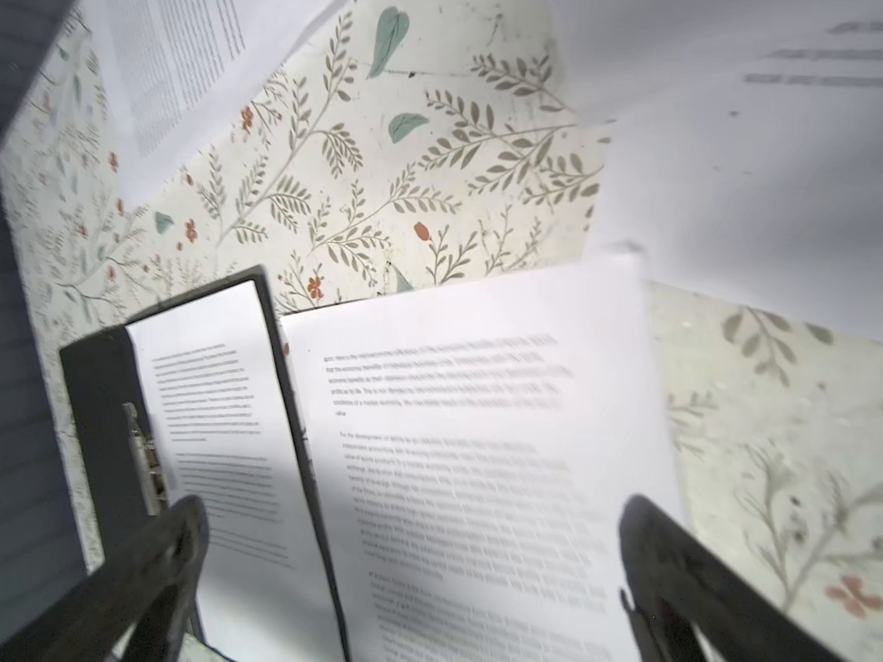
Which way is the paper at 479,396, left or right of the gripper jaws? Right.
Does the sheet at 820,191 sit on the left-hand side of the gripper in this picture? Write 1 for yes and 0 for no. 0
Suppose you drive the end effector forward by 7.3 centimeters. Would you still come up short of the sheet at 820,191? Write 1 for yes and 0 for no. 0
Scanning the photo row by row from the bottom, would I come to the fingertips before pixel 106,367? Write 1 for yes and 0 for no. 1.
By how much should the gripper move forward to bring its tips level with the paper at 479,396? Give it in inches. 3.5 inches.
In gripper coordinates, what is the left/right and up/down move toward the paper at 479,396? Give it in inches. Right by 1.2 inches; down by 1.8 inches.
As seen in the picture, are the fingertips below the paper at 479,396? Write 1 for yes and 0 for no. 1.
